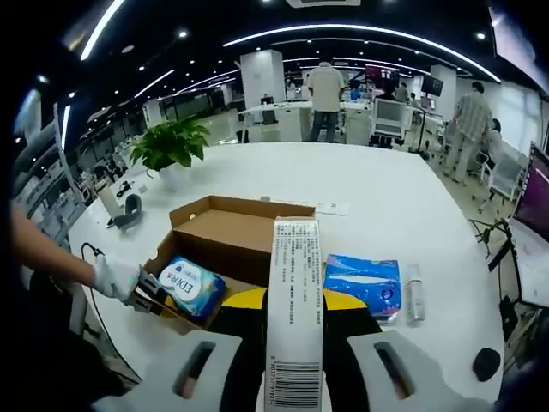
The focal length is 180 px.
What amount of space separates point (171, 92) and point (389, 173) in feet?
21.70

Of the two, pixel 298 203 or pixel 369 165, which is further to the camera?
pixel 369 165

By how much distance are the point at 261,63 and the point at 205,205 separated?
556.0cm

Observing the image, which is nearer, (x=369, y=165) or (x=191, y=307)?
(x=191, y=307)

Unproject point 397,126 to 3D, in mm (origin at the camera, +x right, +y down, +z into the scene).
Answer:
(1502, -1149, 1979)

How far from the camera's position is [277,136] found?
368.4 centimetres

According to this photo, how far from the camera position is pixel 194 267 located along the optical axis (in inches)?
11.89

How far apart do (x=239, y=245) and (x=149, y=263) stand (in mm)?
208

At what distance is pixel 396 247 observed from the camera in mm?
365

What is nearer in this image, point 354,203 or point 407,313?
point 407,313

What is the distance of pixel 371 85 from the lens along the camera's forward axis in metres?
2.30

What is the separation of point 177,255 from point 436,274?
0.59 m

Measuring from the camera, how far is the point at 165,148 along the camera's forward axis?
1.834ft

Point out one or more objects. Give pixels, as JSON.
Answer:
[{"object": "labelled white carton", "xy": [293, 299]}]

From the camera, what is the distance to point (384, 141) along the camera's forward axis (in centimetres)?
237.4

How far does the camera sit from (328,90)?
2.12 meters

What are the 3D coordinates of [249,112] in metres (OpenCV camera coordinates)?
(-0.817, -2.019, 3.286)

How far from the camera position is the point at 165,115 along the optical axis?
14.080 feet
